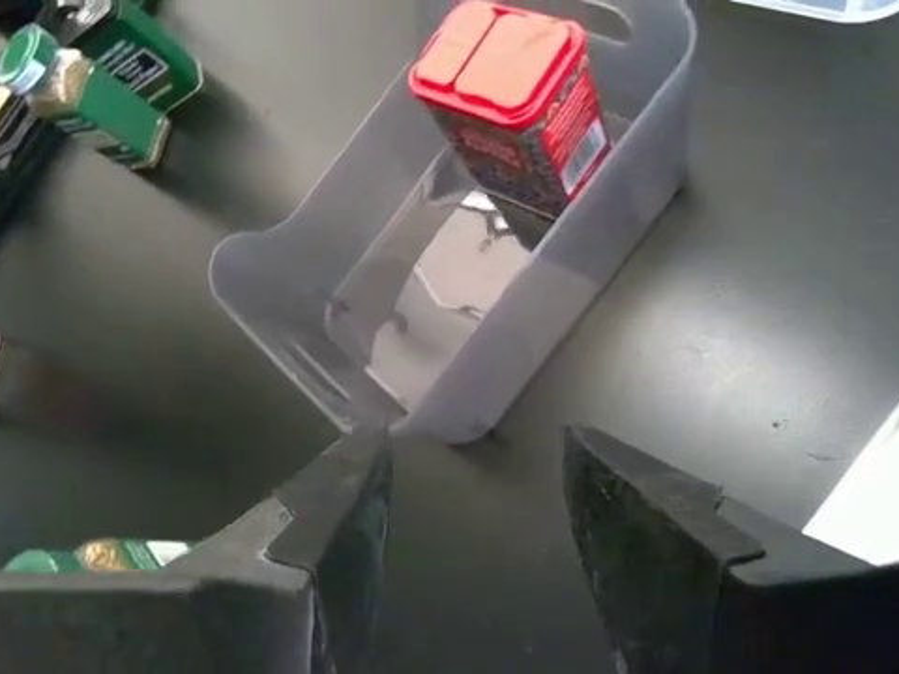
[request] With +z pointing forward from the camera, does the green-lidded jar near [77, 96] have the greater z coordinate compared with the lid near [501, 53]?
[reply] yes
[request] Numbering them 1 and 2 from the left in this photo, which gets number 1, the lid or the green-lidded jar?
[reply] the green-lidded jar
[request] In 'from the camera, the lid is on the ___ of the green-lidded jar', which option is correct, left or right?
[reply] right
